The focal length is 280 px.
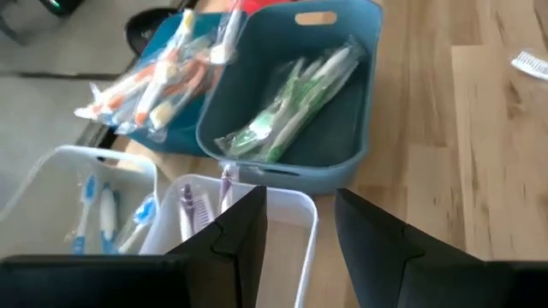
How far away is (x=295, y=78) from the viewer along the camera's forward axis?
28.7 centimetres

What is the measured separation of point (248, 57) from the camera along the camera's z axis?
31.2cm

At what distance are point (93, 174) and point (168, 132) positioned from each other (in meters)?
0.086

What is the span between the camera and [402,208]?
24.4 centimetres

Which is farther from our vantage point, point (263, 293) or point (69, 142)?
point (69, 142)

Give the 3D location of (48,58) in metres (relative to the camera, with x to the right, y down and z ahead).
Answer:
(-1.907, -0.820, 2.299)

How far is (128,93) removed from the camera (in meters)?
0.277

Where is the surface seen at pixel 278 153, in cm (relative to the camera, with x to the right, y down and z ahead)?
(0.2, -0.2, 24.4)

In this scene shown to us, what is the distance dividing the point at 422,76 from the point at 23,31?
3.701m

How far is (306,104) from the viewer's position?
0.274 meters

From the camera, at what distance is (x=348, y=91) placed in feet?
1.038

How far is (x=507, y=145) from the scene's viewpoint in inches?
9.84

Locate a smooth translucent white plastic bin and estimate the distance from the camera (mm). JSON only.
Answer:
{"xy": [282, 213], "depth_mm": 255}

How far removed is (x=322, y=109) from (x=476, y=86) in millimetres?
162

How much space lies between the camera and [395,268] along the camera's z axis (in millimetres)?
63

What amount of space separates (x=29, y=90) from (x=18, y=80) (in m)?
0.239

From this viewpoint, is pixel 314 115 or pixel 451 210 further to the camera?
pixel 314 115

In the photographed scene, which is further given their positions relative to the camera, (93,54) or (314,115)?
(93,54)

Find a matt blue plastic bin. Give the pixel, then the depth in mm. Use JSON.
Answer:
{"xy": [355, 94], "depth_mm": 313}
